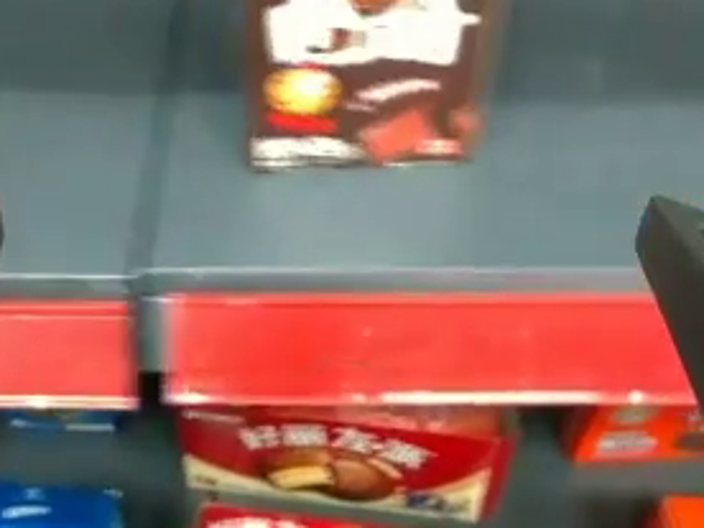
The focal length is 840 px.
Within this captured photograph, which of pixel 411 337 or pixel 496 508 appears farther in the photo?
pixel 496 508

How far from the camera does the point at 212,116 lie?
0.353 metres

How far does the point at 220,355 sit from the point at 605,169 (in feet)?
0.558

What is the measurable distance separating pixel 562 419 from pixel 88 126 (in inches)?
20.15

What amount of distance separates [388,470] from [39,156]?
0.393 metres

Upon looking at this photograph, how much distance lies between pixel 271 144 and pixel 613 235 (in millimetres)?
130

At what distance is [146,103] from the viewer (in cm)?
36.0

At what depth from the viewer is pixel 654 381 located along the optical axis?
0.302m

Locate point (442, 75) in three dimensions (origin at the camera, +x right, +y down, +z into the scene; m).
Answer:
(0.032, -0.069, 0.304)

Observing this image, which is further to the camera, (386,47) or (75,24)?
(75,24)

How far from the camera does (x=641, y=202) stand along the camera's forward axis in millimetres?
328

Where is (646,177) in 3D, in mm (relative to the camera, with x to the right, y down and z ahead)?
(114, -34, 338)

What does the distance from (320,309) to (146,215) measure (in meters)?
0.078

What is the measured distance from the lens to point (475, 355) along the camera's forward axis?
0.293 metres

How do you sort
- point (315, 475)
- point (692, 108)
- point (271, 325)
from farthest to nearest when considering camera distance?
point (315, 475) → point (692, 108) → point (271, 325)

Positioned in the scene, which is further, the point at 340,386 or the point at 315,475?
the point at 315,475

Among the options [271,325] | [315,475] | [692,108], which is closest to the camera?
[271,325]

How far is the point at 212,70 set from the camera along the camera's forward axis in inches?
14.94

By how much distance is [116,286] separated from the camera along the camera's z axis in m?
0.285

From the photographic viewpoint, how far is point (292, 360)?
0.944ft

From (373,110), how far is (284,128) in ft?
0.111

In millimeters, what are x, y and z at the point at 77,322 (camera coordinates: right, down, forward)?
(-95, 20, 279)

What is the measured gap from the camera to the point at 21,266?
0.285 meters
